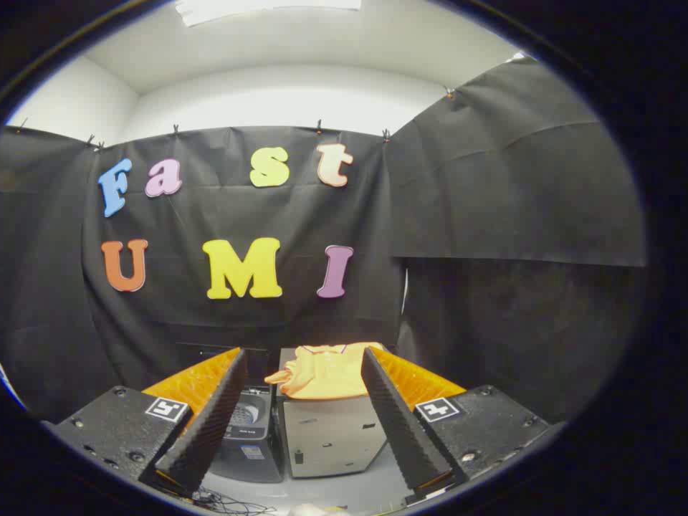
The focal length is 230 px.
Operator: I need to know if the surface at <124, 271> is closer than 38 centimetres to the camera. Return a boolean.
Robot: false
Operator: Camera-to-surface at <424, 166> range?
Robot: 86.5 centimetres
Operator: Check: the surface at <171, 292> nearer than 200 centimetres to camera? Return a boolean.
Robot: true
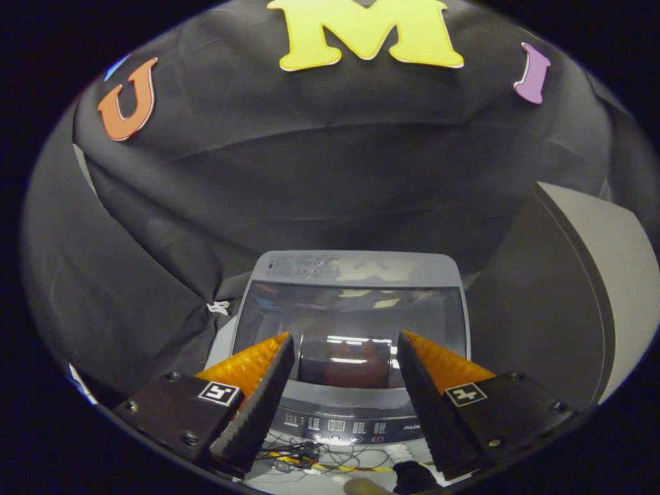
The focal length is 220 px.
Operator: I need to know if the surface at <247, 130> is closer than 90 centimetres to the camera. Return a boolean.
Robot: true
Operator: Camera-to-surface at <486, 128> range?
Robot: 33.7 centimetres
Operator: Check: the surface at <472, 381> nearer than 4 centimetres to camera? Return a boolean.
Robot: false
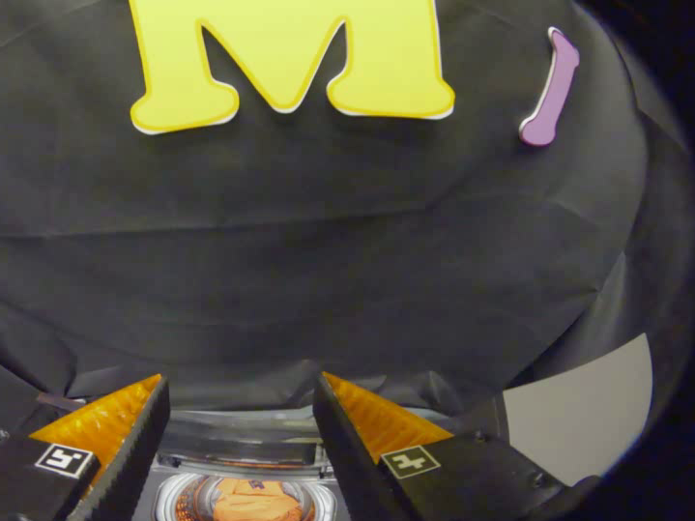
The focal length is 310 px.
Operator: I need to know if the surface at <469, 251> is closer than 80 centimetres to the camera. Return a boolean.
Robot: true
Operator: Camera-to-surface at <419, 213> range?
Robot: 46.4 centimetres
Operator: Check: the surface at <489, 379> nearer than 200 centimetres to camera? Return a boolean.
Robot: true
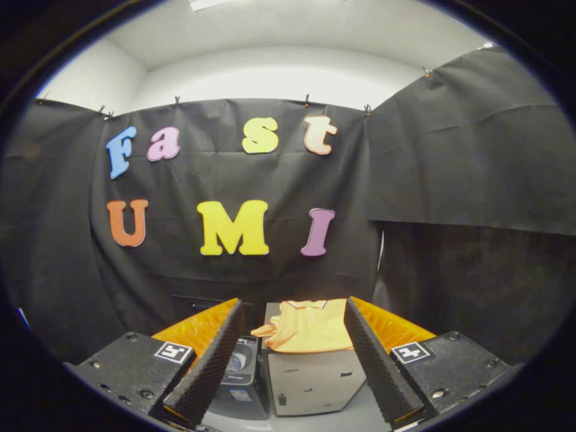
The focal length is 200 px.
Operator: I need to know if the surface at <310, 112> is closer than 60 centimetres to the camera. Return a boolean.
Robot: false
Operator: Camera-to-surface at <456, 236> range?
Robot: 55.4 centimetres
Operator: Check: the surface at <341, 124> nearer than 60 centimetres to camera? Return a boolean.
Robot: false
